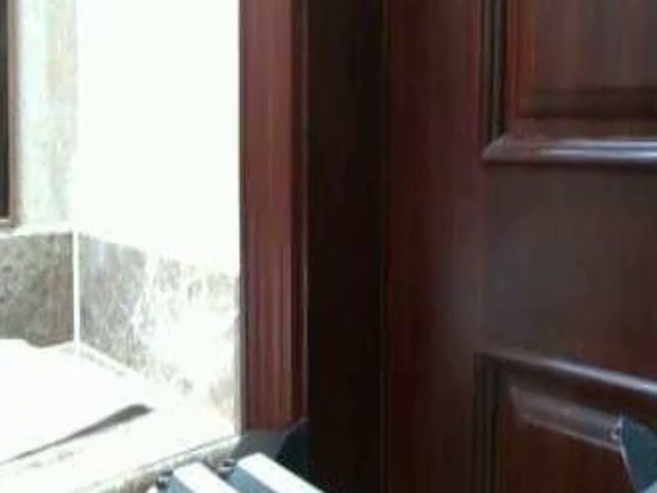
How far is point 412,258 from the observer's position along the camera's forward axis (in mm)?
630

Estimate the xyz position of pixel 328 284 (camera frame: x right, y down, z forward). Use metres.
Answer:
(0.002, 0.026, 0.617)

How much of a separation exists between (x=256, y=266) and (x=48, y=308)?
1.301 ft

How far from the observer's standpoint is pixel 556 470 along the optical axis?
1.736ft

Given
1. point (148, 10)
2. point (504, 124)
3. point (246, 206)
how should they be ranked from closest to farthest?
point (504, 124) < point (246, 206) < point (148, 10)

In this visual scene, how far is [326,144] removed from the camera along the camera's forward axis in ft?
1.976

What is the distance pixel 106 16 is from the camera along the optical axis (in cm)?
85.9

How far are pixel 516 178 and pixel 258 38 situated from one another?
247mm

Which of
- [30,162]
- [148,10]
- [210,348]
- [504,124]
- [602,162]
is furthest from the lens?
[30,162]

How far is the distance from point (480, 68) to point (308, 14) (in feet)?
0.511

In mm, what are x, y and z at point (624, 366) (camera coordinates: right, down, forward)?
(229, 70, 478)

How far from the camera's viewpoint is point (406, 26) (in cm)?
61.9

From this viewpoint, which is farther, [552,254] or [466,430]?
[466,430]

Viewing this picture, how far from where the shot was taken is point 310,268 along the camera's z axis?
60.2 centimetres

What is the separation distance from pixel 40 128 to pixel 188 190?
0.886 feet

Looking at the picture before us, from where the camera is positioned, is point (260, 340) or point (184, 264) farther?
point (184, 264)

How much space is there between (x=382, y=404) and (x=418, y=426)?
0.158 ft

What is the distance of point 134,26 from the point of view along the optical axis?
2.659ft

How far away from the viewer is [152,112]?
2.570ft

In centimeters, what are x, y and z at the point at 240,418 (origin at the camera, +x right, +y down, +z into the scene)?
(-8.1, 12.3, 65.0)

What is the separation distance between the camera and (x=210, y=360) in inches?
26.92

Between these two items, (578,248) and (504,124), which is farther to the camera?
(504,124)

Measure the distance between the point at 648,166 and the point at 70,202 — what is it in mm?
726
